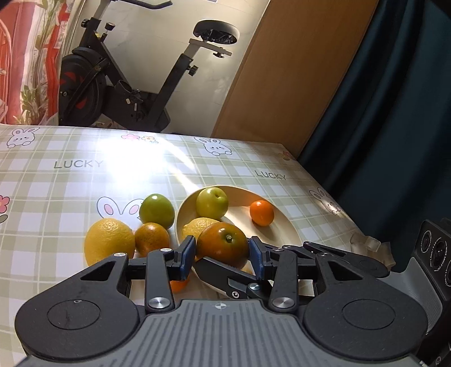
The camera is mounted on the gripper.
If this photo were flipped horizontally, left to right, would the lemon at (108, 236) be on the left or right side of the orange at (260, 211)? right
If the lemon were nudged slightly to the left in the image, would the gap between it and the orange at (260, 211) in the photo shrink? no
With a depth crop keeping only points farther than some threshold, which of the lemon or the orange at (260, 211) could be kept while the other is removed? the orange
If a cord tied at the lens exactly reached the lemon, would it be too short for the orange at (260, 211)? yes
